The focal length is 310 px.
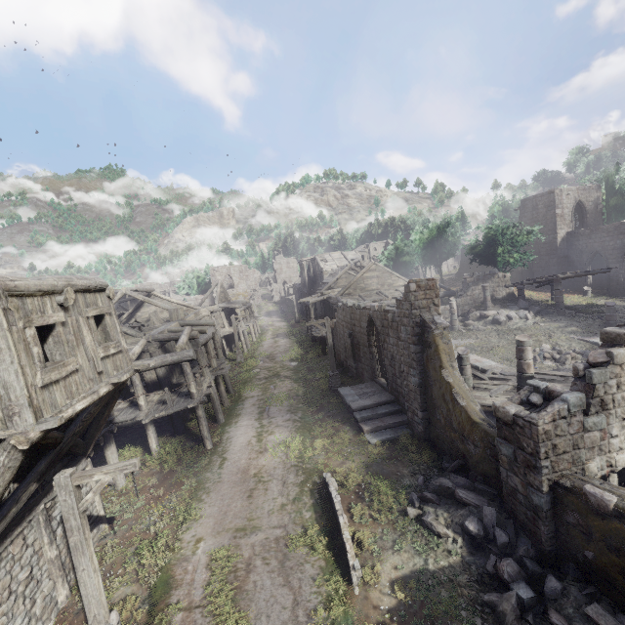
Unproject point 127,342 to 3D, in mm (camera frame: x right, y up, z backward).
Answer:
(-9901, -1594, -16719)

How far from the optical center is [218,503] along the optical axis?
11258 millimetres

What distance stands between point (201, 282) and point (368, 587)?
203ft

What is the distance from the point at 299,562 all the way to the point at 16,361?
8.44 metres

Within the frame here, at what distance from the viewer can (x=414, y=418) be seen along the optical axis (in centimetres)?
1372

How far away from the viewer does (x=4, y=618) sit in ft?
22.7

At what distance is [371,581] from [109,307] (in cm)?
1098

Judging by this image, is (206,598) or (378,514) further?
(378,514)

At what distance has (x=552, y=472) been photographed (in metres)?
7.54

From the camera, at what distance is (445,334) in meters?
11.7

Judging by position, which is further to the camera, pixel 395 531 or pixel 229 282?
pixel 229 282

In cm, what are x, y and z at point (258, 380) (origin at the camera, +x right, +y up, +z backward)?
(-418, -524, -2412)

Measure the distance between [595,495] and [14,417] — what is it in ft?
38.6

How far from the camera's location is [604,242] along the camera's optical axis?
95.8ft

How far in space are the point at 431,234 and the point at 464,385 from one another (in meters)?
34.6

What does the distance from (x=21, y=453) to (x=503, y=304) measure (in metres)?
31.7

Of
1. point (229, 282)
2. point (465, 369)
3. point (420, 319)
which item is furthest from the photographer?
point (229, 282)

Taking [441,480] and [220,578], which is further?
[441,480]

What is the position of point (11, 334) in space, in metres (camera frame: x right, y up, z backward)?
(-5.78, -0.42, -6.00)

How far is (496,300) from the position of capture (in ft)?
96.8

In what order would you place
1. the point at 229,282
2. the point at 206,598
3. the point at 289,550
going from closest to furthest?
1. the point at 206,598
2. the point at 289,550
3. the point at 229,282

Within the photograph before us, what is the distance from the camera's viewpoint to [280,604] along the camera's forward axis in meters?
7.66

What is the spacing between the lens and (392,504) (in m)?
10.1
